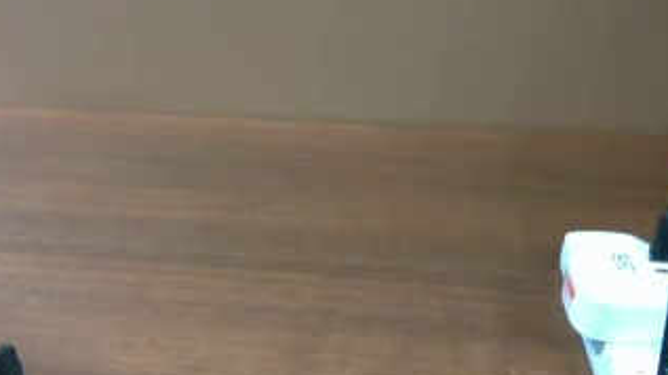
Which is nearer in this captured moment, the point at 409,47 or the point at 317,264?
the point at 317,264

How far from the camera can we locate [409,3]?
1.911ft

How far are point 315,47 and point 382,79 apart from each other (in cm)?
6.8

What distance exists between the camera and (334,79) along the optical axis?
624mm

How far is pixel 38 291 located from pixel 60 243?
52 millimetres

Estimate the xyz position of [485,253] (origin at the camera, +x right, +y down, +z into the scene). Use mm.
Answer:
(101, 44, 456)

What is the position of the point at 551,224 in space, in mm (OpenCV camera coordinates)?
(156, 26, 488)

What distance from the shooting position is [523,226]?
1.591ft

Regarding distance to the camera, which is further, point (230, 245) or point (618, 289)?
point (230, 245)

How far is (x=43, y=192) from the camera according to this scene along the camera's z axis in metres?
0.52

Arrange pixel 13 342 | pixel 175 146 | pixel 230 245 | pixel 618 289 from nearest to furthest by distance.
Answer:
1. pixel 618 289
2. pixel 13 342
3. pixel 230 245
4. pixel 175 146

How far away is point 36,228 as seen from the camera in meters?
0.48

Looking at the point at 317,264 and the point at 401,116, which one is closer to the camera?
the point at 317,264

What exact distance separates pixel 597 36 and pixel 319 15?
0.24 meters

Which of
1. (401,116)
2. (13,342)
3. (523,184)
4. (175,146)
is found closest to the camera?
(13,342)

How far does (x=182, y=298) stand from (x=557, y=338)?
217 mm

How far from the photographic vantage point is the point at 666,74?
23.45 inches

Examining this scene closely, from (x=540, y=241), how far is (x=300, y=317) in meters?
0.18

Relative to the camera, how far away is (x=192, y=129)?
620 millimetres

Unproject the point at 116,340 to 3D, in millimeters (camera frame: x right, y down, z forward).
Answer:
(-118, 82, 381)

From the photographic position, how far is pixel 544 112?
62.4 cm

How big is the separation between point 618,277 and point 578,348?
5.9cm

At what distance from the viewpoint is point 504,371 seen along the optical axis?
0.36 m
